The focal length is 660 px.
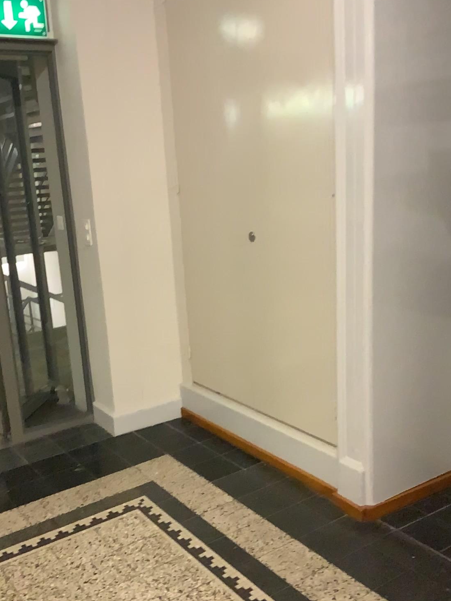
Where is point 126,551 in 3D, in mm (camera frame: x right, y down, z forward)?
(-391, 995, 2572)

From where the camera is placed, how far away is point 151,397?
12.6 feet

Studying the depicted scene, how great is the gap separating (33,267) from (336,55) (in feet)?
8.13

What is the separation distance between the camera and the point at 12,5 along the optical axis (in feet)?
10.8

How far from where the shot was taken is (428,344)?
9.18 feet

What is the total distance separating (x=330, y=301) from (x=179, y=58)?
5.10 feet

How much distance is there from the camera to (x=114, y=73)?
3.40m

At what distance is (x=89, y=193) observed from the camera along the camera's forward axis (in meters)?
3.44

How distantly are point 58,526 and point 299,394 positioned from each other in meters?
1.21

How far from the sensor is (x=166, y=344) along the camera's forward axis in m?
3.82

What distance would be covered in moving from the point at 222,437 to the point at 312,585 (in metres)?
1.35

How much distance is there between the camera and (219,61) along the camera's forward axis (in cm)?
311

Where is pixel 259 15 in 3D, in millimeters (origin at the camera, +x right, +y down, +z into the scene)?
(144, -1215, 2827)

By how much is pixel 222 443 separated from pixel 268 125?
168cm

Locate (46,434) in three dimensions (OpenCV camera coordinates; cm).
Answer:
(-103, 77, 374)

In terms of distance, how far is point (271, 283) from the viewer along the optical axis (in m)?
3.06

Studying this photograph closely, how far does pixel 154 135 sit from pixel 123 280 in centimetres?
81

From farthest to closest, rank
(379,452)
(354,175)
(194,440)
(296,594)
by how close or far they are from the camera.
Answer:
(194,440) → (379,452) → (354,175) → (296,594)

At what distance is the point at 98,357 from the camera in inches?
148

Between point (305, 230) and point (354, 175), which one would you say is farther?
point (305, 230)

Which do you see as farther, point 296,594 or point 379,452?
point 379,452

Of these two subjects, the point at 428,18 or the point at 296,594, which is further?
the point at 428,18

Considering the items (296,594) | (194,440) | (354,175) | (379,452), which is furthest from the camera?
(194,440)
